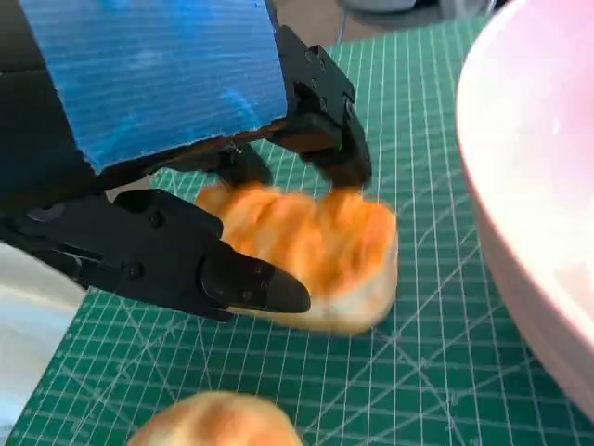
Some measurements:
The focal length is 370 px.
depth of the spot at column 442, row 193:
21 cm
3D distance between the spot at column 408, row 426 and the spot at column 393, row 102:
22 cm
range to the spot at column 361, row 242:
14 cm
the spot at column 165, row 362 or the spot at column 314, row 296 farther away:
the spot at column 165, row 362
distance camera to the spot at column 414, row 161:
23 cm
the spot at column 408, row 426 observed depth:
14 cm
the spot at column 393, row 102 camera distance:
27 cm
